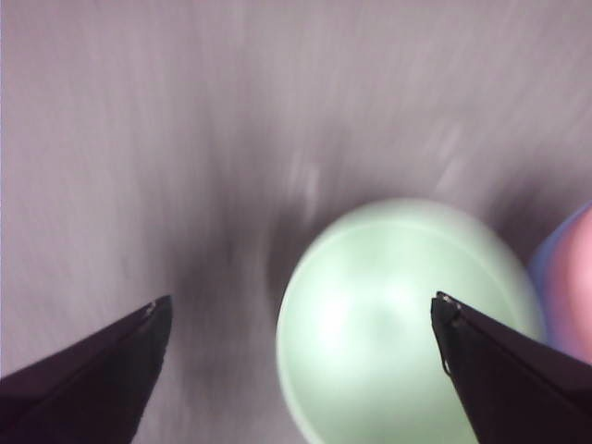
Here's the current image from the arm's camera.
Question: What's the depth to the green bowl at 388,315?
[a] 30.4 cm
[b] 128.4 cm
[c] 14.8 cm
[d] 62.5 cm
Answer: a

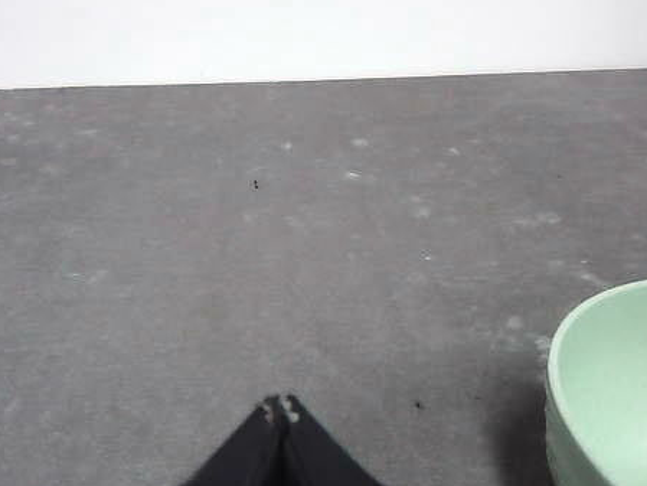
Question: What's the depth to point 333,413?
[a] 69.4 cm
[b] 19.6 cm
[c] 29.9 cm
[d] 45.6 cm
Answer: c

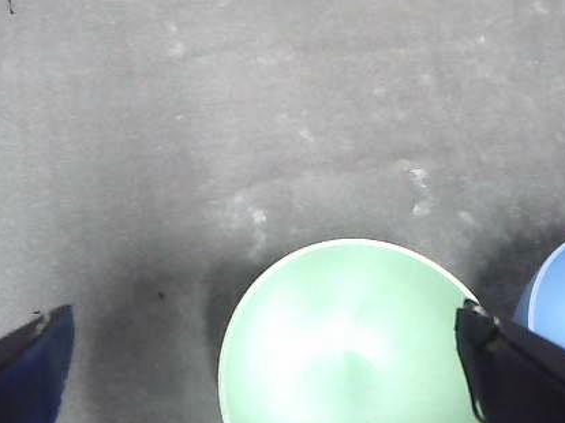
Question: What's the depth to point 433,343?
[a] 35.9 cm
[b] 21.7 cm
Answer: a

